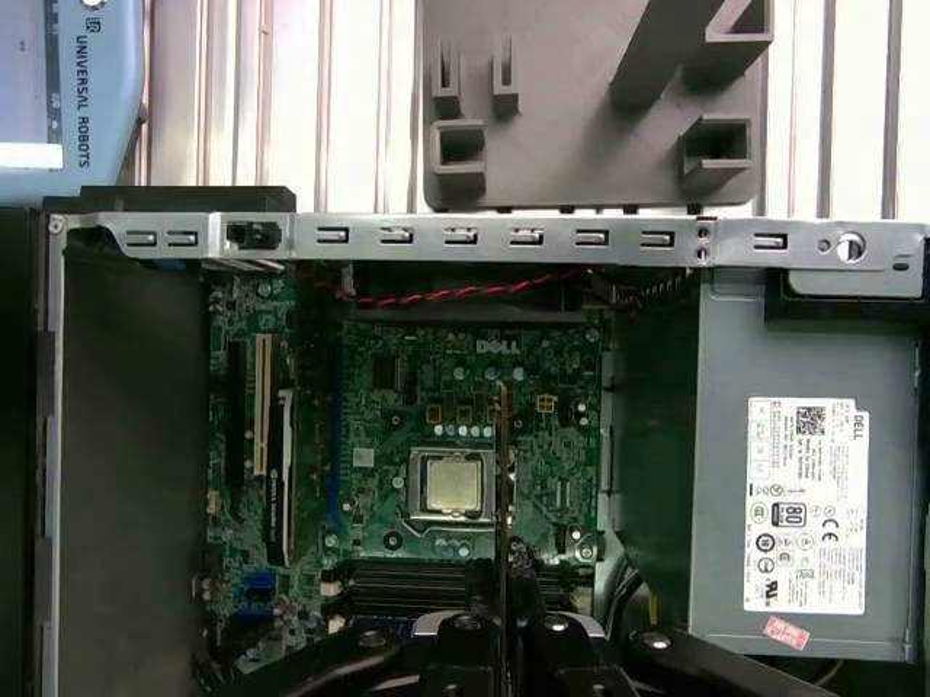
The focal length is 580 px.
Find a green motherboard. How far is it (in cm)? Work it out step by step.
Pixel: (353, 449)
Endpoints: (208, 471), (597, 484)
Size in pixels = √((597 - 208)² + (484 - 471)²) = 389 px
Real size ≈ 24.2 cm
Distance = focal length × real size / size in pixels = 580 × 24.2 / 389 = 36.1 cm
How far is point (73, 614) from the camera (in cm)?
22.4
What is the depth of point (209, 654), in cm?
35.3
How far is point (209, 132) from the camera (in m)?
0.371
